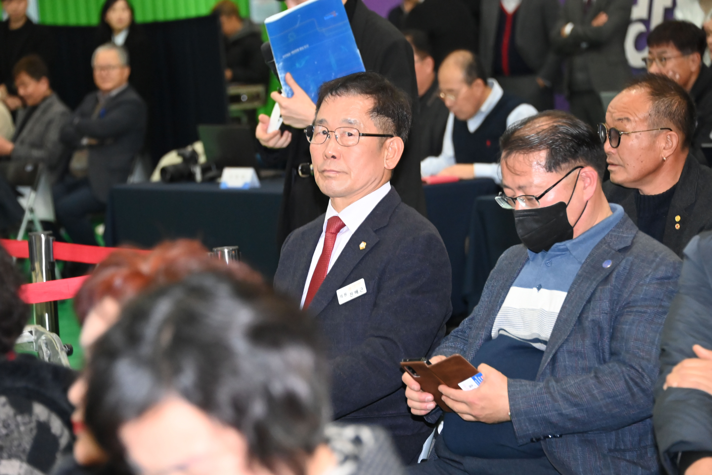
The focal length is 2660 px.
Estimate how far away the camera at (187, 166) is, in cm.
1110.0
